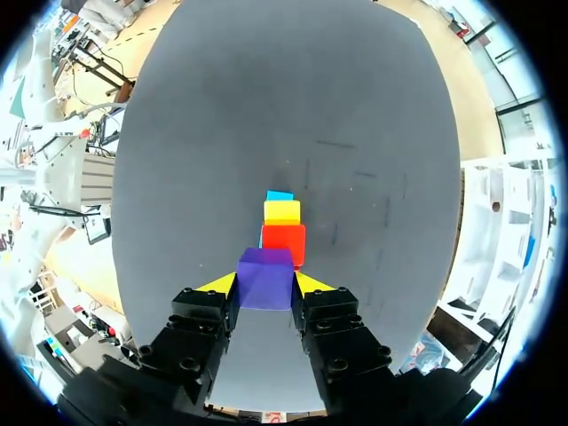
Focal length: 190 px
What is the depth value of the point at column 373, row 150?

~235 mm

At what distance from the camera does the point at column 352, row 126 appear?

~234 mm

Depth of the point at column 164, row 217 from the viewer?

~247 mm

